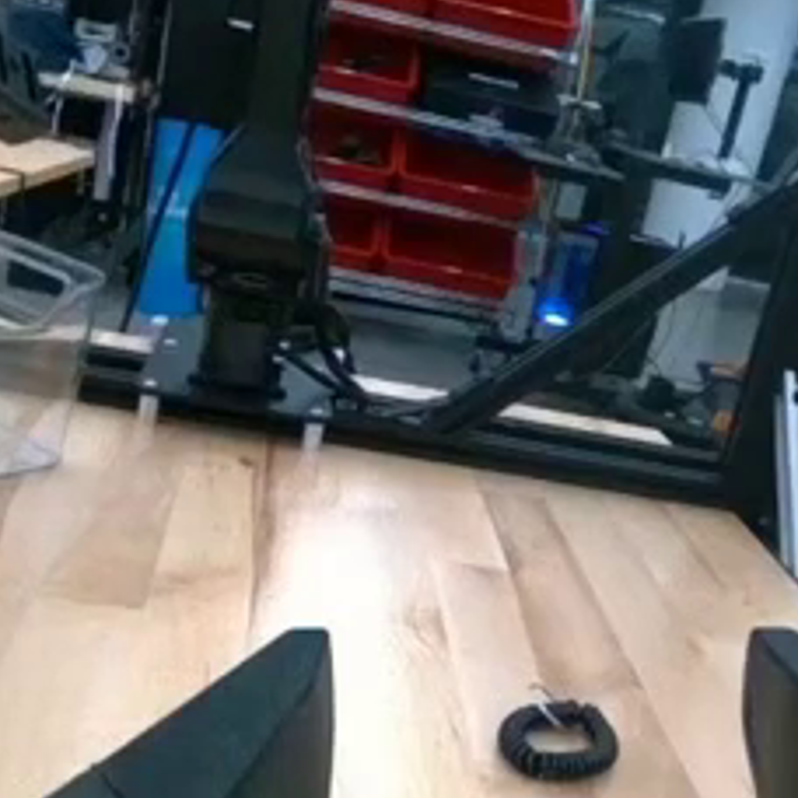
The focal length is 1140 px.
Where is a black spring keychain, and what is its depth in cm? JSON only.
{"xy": [547, 764], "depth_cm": 44.6}
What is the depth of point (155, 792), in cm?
7.3
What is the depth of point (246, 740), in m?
0.081
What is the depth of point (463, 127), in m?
3.703
